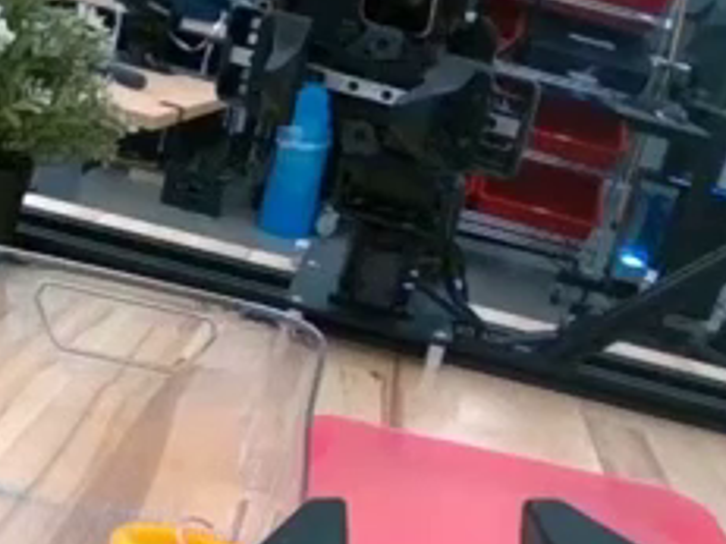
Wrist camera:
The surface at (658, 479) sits 648 mm from the camera.
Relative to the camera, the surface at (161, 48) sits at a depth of 3106 mm.
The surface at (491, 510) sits 460 mm from the camera.
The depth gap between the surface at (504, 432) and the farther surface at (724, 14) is 3115 mm.
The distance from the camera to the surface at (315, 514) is 99 mm.
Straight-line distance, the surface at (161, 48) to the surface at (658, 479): 2702 mm.
